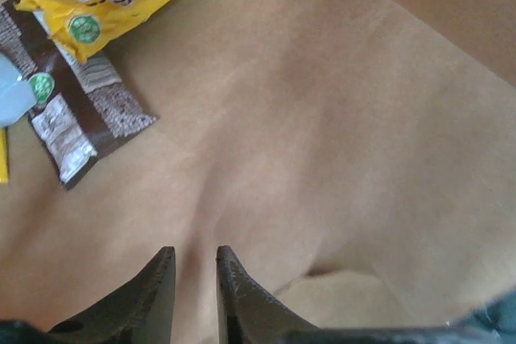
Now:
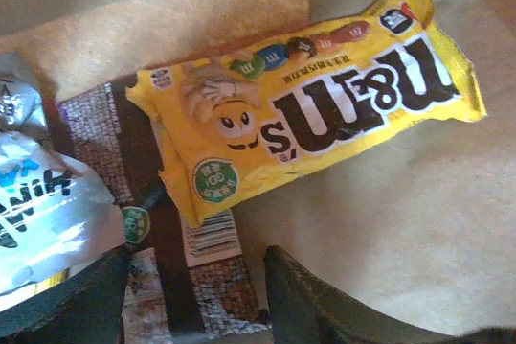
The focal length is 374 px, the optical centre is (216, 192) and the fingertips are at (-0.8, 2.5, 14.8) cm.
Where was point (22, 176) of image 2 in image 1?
out of view
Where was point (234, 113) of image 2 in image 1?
out of view
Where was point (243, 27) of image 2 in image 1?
out of view
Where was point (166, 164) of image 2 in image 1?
[50, 31]
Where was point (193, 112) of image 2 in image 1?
out of view
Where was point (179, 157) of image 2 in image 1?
[57, 21]
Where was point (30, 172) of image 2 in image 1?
out of view
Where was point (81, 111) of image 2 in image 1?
out of view
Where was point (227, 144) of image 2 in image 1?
[85, 4]
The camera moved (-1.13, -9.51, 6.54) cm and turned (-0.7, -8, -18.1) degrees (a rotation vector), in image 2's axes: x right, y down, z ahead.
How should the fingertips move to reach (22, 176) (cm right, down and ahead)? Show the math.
In image 1: out of view, so can't triangulate
Estimated depth ~ 13.2 cm
Right of the camera = (x - centre x) * depth / focal length = (22 - 216) * 13.2 / 374 = -6.8 cm
Down from the camera = (y - centre y) * depth / focal length = (176 - 192) * 13.2 / 374 = -0.6 cm
From the fingertips = (right, down, depth) - fingertips = (-6.8, -0.6, 13.2) - (-0.8, 2.5, 14.8) = (-6.0, -3.1, -1.6) cm
Between the fingers? no
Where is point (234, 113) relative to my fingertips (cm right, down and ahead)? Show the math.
In image 1: out of view, so can't triangulate
Estimated depth ~ 13.8 cm
Right of the camera = (x - centre x) * depth / focal length = (234 - 216) * 13.8 / 374 = 0.7 cm
Down from the camera = (y - centre y) * depth / focal length = (113 - 192) * 13.8 / 374 = -2.9 cm
From the fingertips = (right, down, depth) - fingertips = (0.7, -2.9, 13.8) - (-0.8, 2.5, 14.8) = (1.5, -5.4, -1.0) cm
Between the fingers? no
